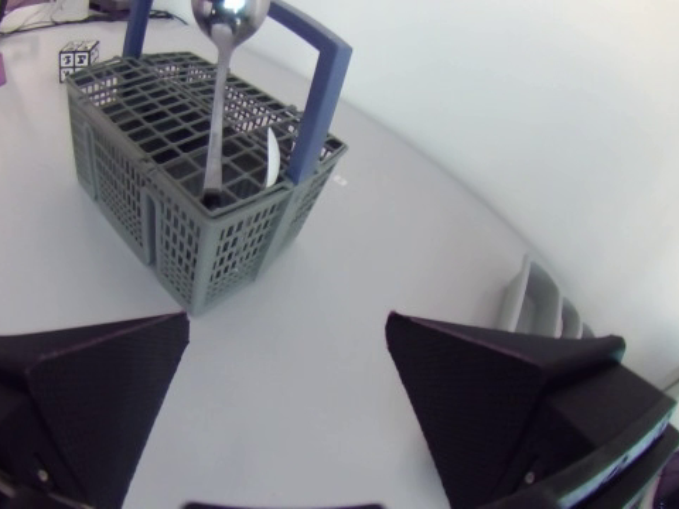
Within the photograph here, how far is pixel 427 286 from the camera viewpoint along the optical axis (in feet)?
1.233

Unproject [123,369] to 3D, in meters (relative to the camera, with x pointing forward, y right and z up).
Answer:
(0.058, -0.048, -0.027)

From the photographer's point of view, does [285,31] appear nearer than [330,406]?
No

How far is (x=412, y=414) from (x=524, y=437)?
0.247 meters

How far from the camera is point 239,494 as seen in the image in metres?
0.167

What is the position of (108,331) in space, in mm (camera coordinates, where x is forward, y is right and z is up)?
(56, -50, -18)

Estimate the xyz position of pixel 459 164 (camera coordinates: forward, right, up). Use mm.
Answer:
(613, 250, 179)

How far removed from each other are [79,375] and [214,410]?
0.183 m

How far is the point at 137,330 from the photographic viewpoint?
0.065m

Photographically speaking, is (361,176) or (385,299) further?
(361,176)

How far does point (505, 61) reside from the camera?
0.457 m

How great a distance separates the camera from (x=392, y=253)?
38.4cm

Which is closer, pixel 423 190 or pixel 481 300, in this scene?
pixel 481 300

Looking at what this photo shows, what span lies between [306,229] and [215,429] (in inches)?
8.79

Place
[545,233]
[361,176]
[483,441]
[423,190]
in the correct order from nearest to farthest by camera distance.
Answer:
[483,441] → [361,176] → [423,190] → [545,233]

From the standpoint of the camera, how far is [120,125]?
166 millimetres

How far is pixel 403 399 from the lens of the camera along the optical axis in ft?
0.881

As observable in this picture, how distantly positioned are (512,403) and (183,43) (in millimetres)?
834

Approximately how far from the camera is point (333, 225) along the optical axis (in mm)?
370

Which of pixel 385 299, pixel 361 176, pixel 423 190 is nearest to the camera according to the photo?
pixel 385 299

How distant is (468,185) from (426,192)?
169mm

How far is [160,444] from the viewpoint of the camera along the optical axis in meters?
0.164

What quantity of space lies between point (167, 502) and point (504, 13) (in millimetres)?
770
